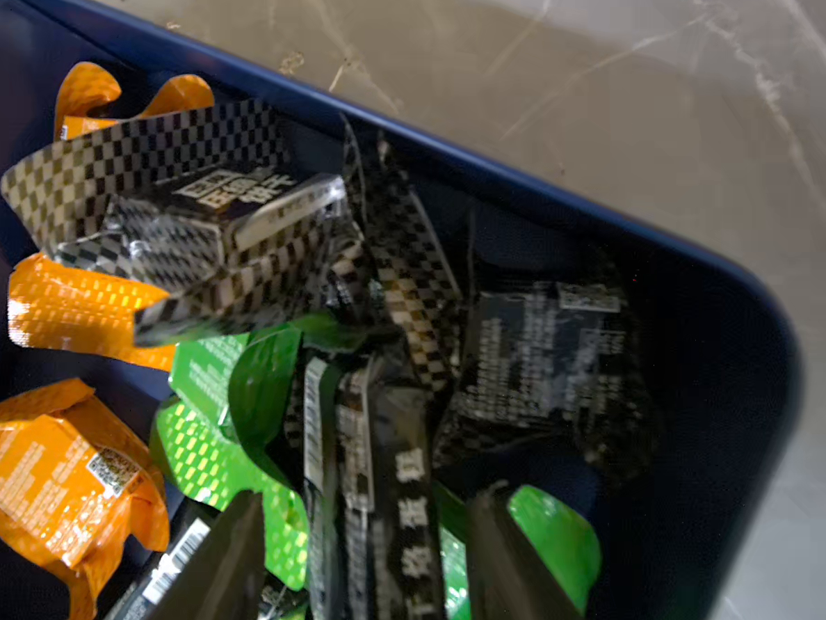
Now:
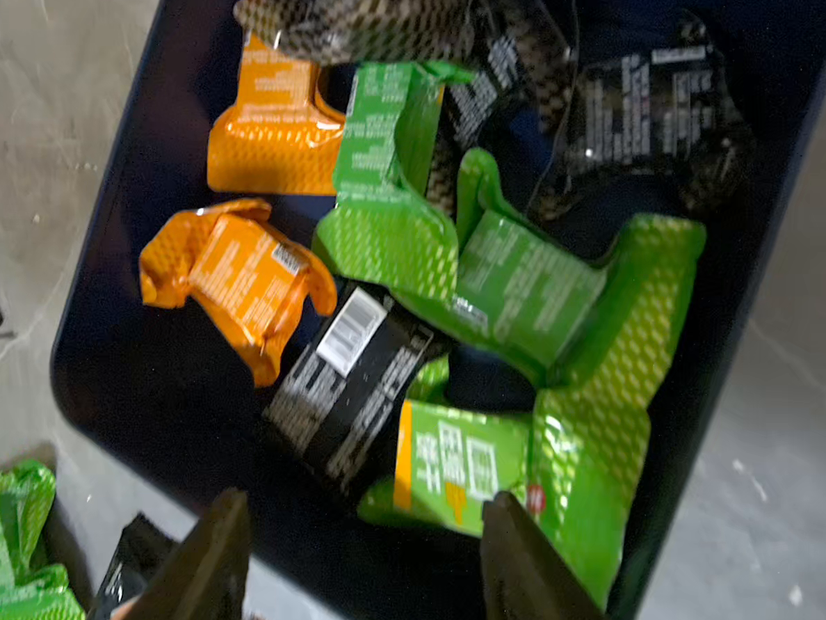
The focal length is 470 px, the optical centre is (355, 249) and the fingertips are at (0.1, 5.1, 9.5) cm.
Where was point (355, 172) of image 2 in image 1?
[193, 386]
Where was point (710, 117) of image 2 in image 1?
[618, 387]
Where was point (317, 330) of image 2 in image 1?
[144, 565]
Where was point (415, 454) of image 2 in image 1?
out of view
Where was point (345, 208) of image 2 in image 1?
[185, 413]
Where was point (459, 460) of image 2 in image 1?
out of view
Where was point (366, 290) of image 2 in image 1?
[208, 518]
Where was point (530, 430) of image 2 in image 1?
out of view
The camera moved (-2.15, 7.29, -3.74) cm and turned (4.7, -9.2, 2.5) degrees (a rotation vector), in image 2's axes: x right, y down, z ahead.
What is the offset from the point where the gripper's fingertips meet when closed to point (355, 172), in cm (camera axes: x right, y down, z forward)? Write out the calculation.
Same point in image 1: (193, 386)
Lens distortion: small
Without the rotation = (193, 386) rotated by (-4.7, 9.2, -2.5) degrees = (277, 428)
Disparity in y = 428 − 172 = 256 px
Pixels from centre = 428 − 249 = 179 px
Depth = (focal length × move down − pixels from centre × move ahead) / disparity = (470 × 7.29 − 179 × (-3.74)) / 256 = (3426.3 − (-669.46)) / 256 = 4095.76 / 256 = 16.0 cm
Right of the camera ≈ 0.0 cm
Down from the camera ≈ -2.4 cm
Offset = (right, down, depth) − fingertips = (0.0, -2.4, 16.0) − (0.1, 5.1, 9.5) = (-0.1, -7.5, 6.5) cm
Between the fingers? no
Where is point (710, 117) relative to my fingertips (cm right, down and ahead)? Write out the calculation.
Same point in image 1: (618, 387)
Lens distortion: small
Without the rotation = (618, 387) rotated by (-4.7, 9.2, -2.5) degrees = (746, 434)
Disparity in y = 434 − 117 = 317 px
Pixels from centre = 434 − 249 = 185 px
Depth = (focal length × move down − pixels from centre × move ahead) / disparity = (470 × 7.29 − 185 × (-3.74)) / 317 = (3426.3 − (-691.9)) / 317 = 4118.2 / 317 = 13.0 cm
Right of the camera ≈ 9.8 cm
Down from the camera ≈ -3.4 cm
Offset = (right, down, depth) − fingertips = (9.8, -3.4, 13.0) − (0.1, 5.1, 9.5) = (9.7, -8.5, 3.5) cm
Between the fingers? no
